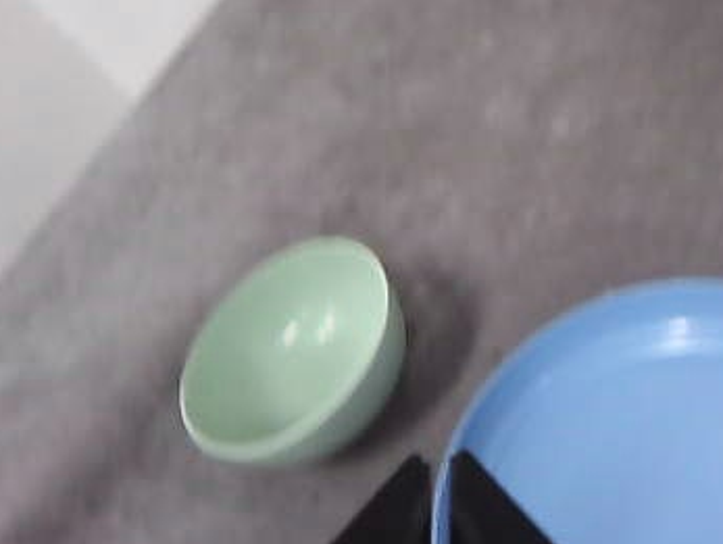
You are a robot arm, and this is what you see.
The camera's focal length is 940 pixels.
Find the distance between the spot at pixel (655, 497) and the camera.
39.0 centimeters.

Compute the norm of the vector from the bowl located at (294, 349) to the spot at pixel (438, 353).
10.0 centimeters.

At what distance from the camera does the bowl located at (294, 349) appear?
57.0 centimeters.

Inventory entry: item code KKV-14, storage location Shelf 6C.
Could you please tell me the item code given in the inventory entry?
The item code is KKV-14.

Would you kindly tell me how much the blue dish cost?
I can't tell its price from the photo.

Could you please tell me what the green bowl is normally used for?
It is normally used for holding or serving food.

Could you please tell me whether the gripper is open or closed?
The gripper looks closed or nearly closed, with its fingertips close together at the rim of the blue dish.

